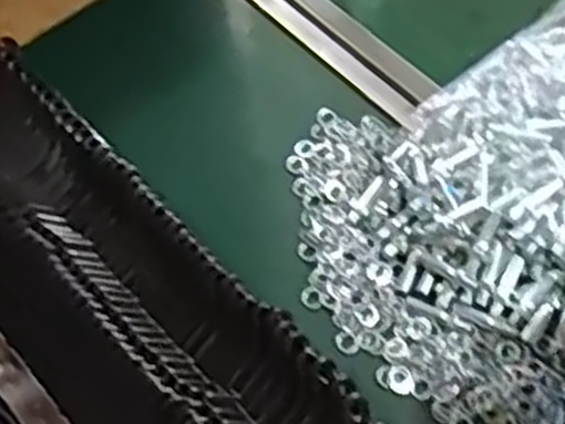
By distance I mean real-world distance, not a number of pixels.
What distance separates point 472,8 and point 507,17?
0.026m

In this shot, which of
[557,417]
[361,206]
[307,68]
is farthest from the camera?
[307,68]

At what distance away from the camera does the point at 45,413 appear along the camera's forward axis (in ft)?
1.615

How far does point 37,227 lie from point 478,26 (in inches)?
13.20

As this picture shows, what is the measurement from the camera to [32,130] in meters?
0.539

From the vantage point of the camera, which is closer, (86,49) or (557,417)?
(557,417)

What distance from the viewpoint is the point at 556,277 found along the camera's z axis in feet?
1.650

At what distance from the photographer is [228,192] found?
0.558 metres

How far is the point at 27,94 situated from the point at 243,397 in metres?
0.235

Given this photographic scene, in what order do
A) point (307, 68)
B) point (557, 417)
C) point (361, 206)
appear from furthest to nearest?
point (307, 68), point (361, 206), point (557, 417)

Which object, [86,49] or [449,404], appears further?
[86,49]

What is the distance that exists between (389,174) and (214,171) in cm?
11.3

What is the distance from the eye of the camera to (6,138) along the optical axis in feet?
1.781

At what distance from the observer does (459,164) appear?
0.529 meters

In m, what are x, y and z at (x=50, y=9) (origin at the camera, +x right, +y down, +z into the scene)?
(-0.168, -0.147, 0.637)

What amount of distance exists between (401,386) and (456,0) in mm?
296

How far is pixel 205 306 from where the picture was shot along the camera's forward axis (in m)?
0.478

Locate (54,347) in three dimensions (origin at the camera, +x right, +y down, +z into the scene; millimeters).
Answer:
(-122, 72, 486)

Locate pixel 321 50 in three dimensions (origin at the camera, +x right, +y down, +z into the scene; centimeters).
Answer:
(2.7, -11.2, 60.7)

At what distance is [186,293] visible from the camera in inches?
19.02

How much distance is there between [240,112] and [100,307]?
174 millimetres

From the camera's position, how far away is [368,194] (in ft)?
1.783

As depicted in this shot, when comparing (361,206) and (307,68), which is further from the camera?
(307,68)
